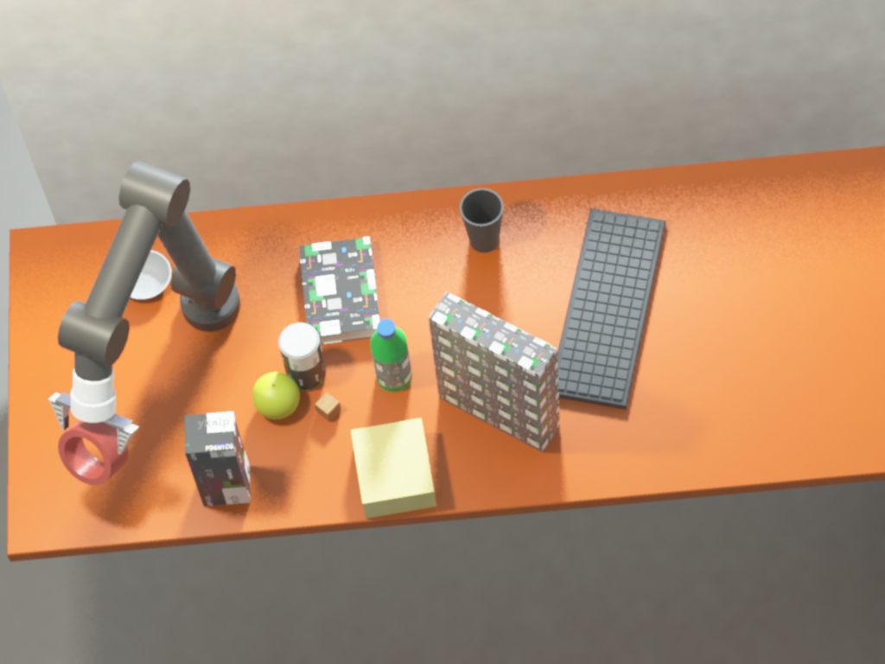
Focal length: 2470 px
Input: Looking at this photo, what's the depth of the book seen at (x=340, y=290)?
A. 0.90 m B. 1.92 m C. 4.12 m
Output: C
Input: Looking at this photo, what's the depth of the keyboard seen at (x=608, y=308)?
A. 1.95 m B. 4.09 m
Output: B
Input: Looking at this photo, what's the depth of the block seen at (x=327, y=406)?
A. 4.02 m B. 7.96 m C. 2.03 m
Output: A
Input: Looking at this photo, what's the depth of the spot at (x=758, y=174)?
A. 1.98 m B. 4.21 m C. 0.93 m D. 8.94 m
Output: B
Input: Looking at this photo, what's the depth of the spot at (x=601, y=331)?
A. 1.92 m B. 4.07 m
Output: B
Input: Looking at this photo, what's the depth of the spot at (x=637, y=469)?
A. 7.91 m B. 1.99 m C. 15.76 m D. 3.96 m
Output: D
